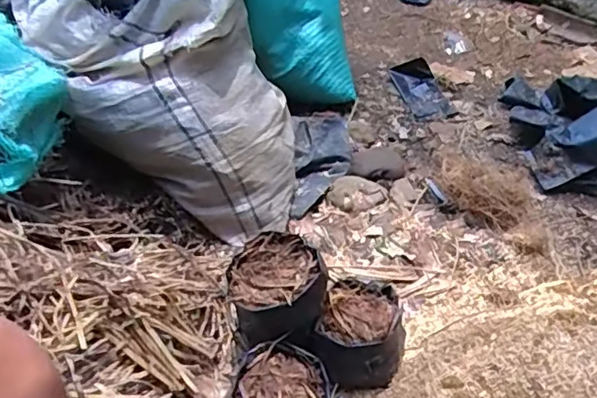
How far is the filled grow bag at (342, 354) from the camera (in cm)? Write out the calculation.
Edges: (353, 278), (353, 391)
Actual size ≈ 14.2 cm
Size in pixels = 391 − 278 = 113 px
Focal length ≈ 560 px
Distance from the camera = focal length × actual size / size in pixels = 560 × 14.2 / 113 = 70.4 cm
